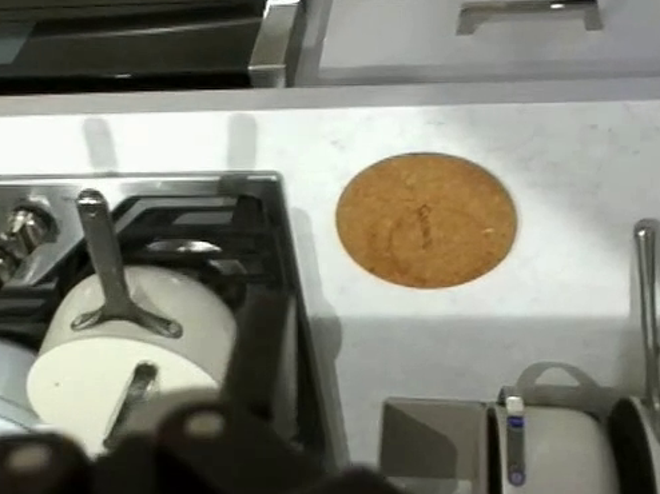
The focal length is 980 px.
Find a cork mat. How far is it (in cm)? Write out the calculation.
Location: (425, 219)
Opposite edges: (336, 220), (517, 220)
Span in the image = 517 - 336 = 181 px
Real span: about 18.2 cm
Depth = focal length * real span / span in the image = 980 * 18.2 / 181 = 98.5 cm
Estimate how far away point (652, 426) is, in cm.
101.0
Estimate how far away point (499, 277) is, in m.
1.036
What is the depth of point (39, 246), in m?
1.026
